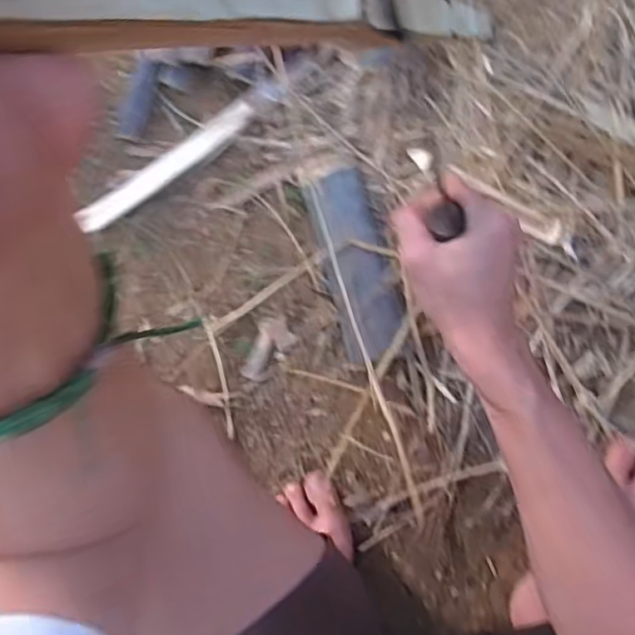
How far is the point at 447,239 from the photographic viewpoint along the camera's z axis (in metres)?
0.429

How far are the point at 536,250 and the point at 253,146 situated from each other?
1.201 feet

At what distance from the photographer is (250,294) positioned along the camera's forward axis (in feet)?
2.537

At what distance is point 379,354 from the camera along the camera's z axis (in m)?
0.719

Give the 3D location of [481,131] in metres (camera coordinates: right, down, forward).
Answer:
(0.197, -0.224, 0.751)

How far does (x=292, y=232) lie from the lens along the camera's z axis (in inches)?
31.05

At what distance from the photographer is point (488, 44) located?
2.473ft

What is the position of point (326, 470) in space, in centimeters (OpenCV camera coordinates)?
(1.2, 16.9, 74.8)

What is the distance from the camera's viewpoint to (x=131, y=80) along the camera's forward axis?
80.5 centimetres

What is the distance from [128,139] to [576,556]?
68.0cm

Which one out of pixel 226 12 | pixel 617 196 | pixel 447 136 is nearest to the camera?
pixel 226 12

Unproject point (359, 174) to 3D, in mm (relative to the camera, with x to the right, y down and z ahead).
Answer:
(52, -175, 771)

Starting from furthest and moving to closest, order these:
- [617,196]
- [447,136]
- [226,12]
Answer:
[447,136], [617,196], [226,12]

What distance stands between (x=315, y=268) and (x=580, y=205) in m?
0.311

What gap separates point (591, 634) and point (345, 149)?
557 millimetres

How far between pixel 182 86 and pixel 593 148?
1.655ft

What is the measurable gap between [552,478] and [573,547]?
42 mm

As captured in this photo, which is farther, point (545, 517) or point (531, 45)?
point (531, 45)

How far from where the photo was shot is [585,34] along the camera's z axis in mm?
729

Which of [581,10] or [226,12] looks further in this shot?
[581,10]

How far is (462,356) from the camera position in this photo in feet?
1.438

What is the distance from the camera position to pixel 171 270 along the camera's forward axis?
79.5 cm

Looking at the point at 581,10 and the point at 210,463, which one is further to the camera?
the point at 581,10
